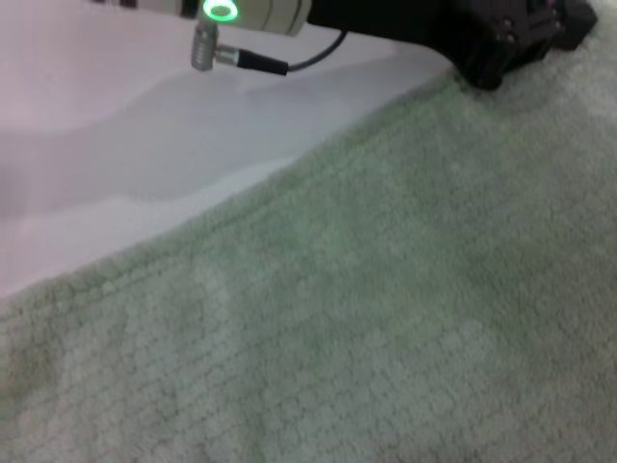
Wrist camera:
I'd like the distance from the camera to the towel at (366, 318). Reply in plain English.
I'd estimate 24.5 cm.

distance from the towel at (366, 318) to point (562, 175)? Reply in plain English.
I get 10.7 cm.

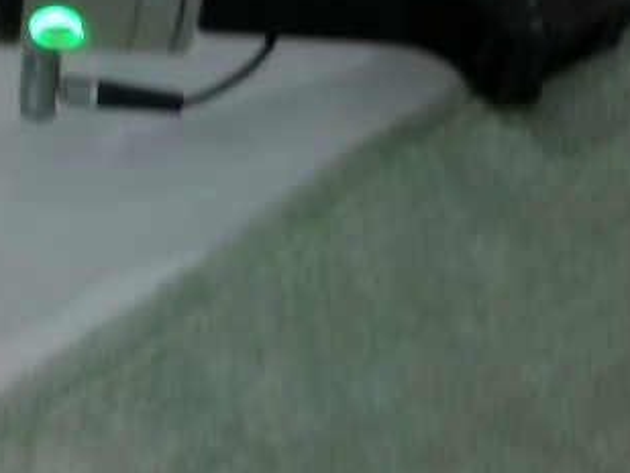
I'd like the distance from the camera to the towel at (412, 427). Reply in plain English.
I'd estimate 30.7 cm.

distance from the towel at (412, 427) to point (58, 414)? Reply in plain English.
I get 10.0 cm.

